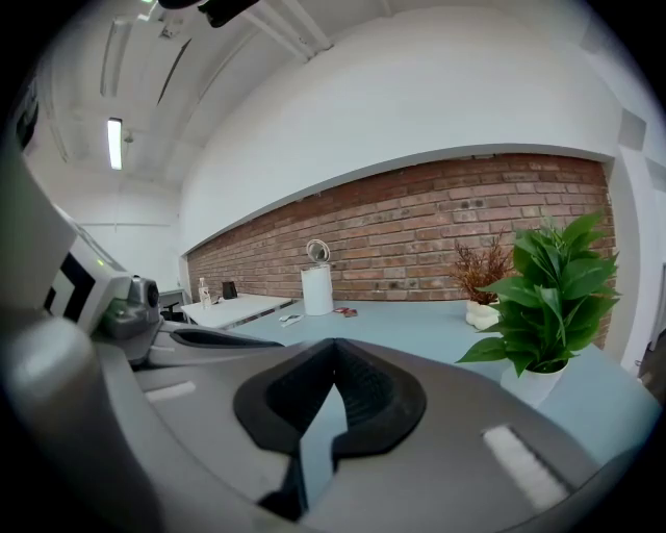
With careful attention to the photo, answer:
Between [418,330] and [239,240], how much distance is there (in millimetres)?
1595

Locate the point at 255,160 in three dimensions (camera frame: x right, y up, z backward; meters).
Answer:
(-0.621, 0.808, -1.024)

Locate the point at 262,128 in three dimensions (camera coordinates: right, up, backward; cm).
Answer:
(-58.9, 110.8, -98.1)

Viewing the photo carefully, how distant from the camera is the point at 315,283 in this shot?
69.3 centimetres

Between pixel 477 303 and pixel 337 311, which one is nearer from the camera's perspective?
pixel 477 303

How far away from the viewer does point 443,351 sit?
1.007 ft

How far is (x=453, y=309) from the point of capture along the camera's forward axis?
51.9 centimetres

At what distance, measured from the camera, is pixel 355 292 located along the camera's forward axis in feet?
2.810

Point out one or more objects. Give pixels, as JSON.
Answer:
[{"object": "white pot", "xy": [534, 383]}]

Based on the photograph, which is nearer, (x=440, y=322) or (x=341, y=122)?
(x=440, y=322)

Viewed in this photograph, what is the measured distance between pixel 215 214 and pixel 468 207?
2.070 m

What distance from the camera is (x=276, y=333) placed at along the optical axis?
531mm

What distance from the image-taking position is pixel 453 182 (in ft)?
1.888

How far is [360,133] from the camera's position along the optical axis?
2.073 ft

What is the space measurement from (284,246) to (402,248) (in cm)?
78.1

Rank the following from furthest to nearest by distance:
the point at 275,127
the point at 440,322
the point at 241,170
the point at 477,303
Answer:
the point at 241,170 → the point at 275,127 → the point at 440,322 → the point at 477,303

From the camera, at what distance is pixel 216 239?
1697mm

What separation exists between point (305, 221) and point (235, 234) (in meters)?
0.936
